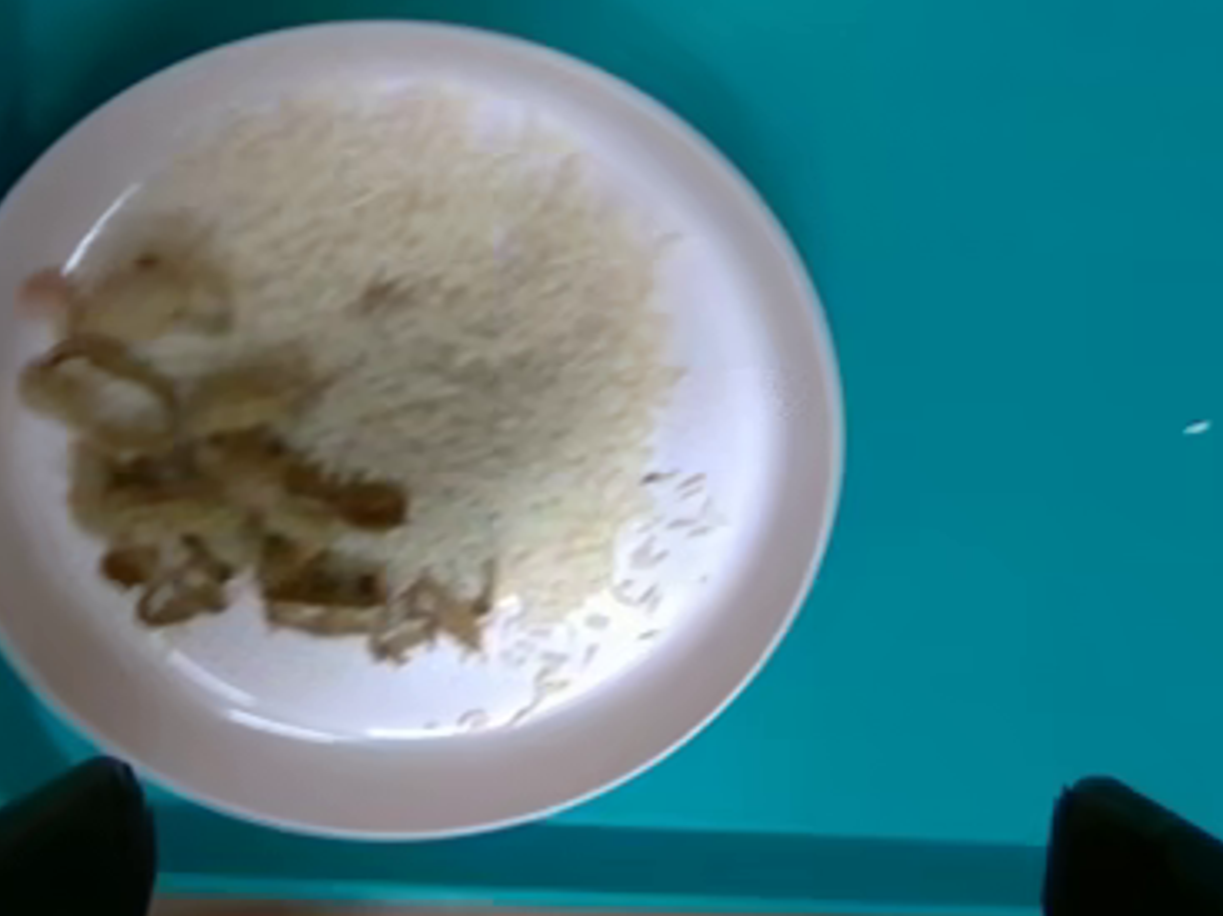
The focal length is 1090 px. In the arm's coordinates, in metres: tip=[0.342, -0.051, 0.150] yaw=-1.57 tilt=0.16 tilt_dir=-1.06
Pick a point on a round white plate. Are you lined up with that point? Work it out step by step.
Round white plate: pixel (321, 744)
Spot straight below the gripper: (503, 350)
Offset right in the image: about -0.046 m
Offset up in the image: about -0.103 m
Image right, in the arm's axes = (cos(yaw), sin(yaw)) = (cos(-1.57), sin(-1.57)) = (0.001, -1.000)
Image up, in the arm's axes = (-sin(yaw), cos(yaw)) = (1.000, 0.001)
Move = offset right * image right + offset up * image up = -0.046 * (0.001, -1.000) + (-0.103) * (1.000, 0.001) = (-0.103, 0.046) m
Target = tip + move = (0.342, -0.051) + (-0.103, 0.046) = (0.239, -0.005) m
Length of the move = sqrt((-0.103)^2 + 0.046^2) = 0.113 m
Lined up (within 0.02 m)? 0.113 >= 0.02, so no
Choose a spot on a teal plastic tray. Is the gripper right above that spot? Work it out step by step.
Teal plastic tray: pixel (1181, 104)
Spot straight below the gripper: (503, 350)
Offset right in the image: about 0.148 m
Offset up in the image: about 0.049 m
Image right, in the arm's axes = (cos(yaw), sin(yaw)) = (cos(-1.57), sin(-1.57)) = (0.001, -1.000)
Image up, in the arm's axes = (-sin(yaw), cos(yaw)) = (1.000, 0.001)
Move = offset right * image right + offset up * image up = 0.148 * (0.001, -1.000) + 0.049 * (1.000, 0.001) = (0.049, -0.148) m
Target = tip + move = (0.342, -0.051) + (0.049, -0.148) = (0.391, -0.199) m
Length of the move = sqrt(0.049^2 + (-0.148)^2) = 0.156 m
Lined up (within 0.02 m)? 0.156 >= 0.02, so no
